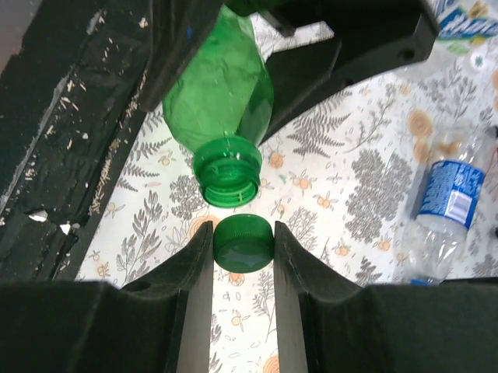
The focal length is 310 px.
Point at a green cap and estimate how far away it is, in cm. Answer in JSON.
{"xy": [243, 244], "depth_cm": 13.3}
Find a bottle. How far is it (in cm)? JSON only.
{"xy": [219, 105], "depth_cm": 14.0}
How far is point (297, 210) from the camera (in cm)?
36.0
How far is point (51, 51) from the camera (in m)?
0.320
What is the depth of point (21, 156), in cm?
29.9
